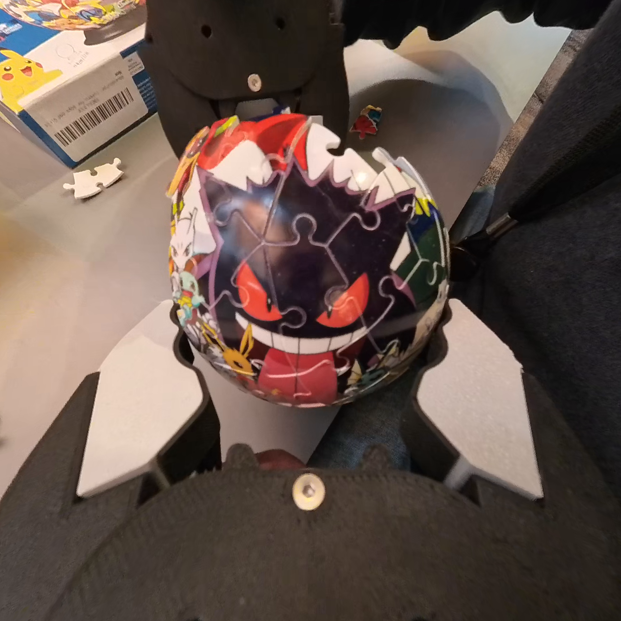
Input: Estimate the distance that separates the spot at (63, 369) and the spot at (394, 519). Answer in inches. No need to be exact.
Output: 9 inches
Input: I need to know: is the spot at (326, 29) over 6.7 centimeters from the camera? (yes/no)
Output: yes
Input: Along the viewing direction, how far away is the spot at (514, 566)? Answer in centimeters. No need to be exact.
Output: 4 centimeters
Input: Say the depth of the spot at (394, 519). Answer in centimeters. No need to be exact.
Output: 5 centimeters
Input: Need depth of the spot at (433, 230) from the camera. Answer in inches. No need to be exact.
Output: 3 inches
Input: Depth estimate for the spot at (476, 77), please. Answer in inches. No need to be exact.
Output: 12 inches
